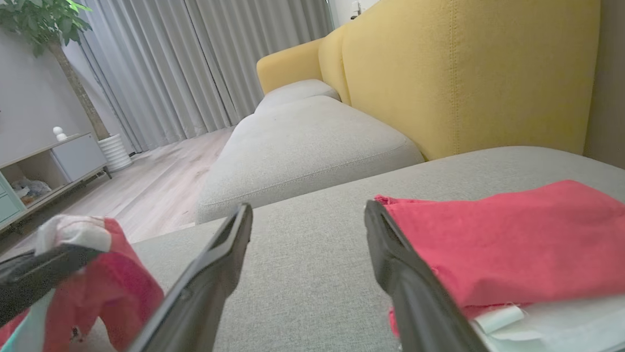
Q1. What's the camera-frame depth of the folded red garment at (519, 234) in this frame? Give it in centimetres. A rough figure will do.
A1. 20 cm

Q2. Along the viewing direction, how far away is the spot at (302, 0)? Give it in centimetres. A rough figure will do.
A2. 332 cm

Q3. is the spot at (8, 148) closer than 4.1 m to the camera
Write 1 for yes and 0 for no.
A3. 1

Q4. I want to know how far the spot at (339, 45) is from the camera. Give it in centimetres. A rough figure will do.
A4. 158 cm

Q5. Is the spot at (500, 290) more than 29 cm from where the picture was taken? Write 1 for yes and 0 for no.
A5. 0

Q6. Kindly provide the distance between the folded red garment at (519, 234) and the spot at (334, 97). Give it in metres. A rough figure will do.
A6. 1.68 m

